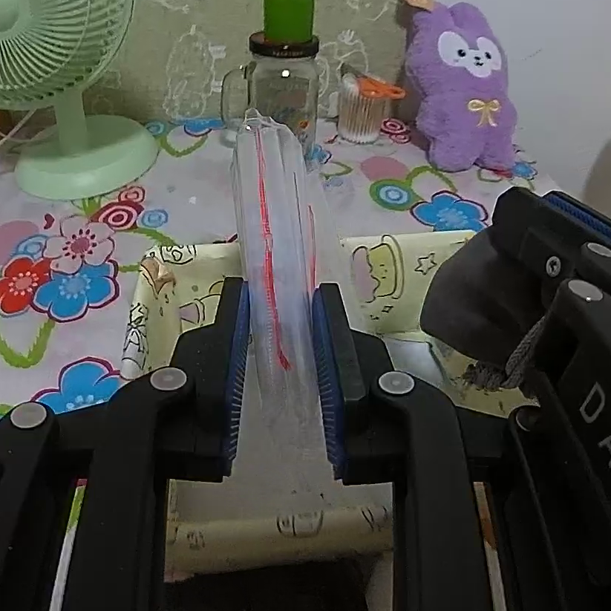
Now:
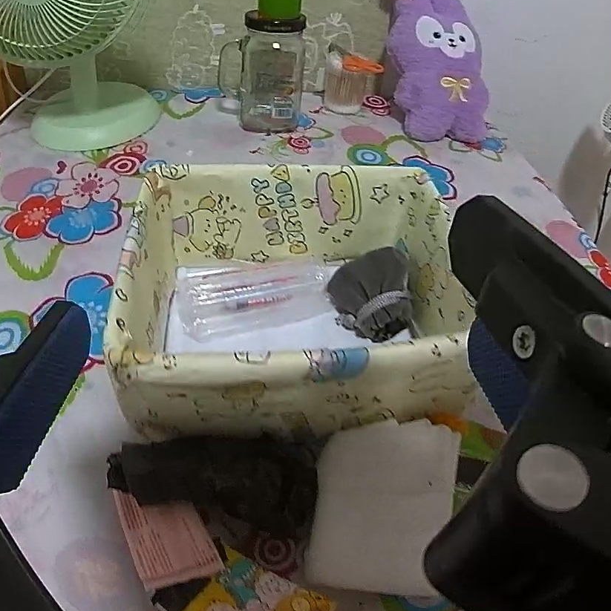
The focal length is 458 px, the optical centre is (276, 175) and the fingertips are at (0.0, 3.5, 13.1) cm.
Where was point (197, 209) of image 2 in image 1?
[208, 296]
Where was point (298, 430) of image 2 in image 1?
[346, 556]
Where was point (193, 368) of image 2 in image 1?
[226, 548]
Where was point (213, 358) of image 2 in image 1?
[249, 531]
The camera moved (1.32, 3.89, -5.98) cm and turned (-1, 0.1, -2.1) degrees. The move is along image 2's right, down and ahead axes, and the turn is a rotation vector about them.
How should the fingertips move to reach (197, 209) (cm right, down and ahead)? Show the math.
Same point in image 1: (208, 296)
Lens distortion: small
Corrected for the turn = (208, 296) rotated by (1, -0.1, 2.1) degrees = (203, 285)
Parallax in y = 285 − 209 = 76 px
Pixels from centre = 285 − 175 = 110 px
Depth = (focal length × move down − pixels from centre × move ahead) / parallax = (458 × 3.89 − 110 × (-5.98)) / 76 = (1781.62 − (-657.8)) / 76 = 2439.42 / 76 = 32.1 cm
Right of the camera = (x − centre x) × depth / focal length = (197 − 276) × 32.1 / 458 = -5.5 cm
Down from the camera = (y − centre y) × depth / focal length = (209 − 175) × 32.1 / 458 = 2.4 cm
Offset = (right, down, depth) − fingertips = (-5.5, 2.4, 32.1) − (0.0, 3.5, 13.1) = (-5.5, -1.1, 19.0) cm
Between the fingers? no
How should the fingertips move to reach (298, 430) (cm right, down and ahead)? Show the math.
Same point in image 1: (346, 556)
Lens distortion: too large to triangulate
Estimated depth ≈ 22.6 cm
Right of the camera ≈ 1.3 cm
Down from the camera ≈ 14.2 cm
Offset = (right, down, depth) − fingertips = (1.3, 14.2, 22.6) − (0.0, 3.5, 13.1) = (1.3, 10.7, 9.5) cm
Between the fingers? no
